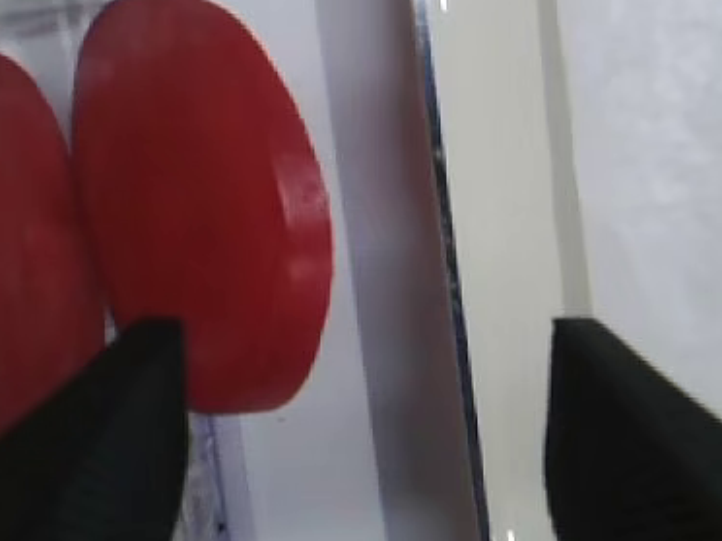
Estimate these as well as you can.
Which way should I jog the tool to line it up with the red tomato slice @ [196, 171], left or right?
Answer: left
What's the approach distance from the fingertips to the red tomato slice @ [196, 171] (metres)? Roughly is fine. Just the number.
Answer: 0.05
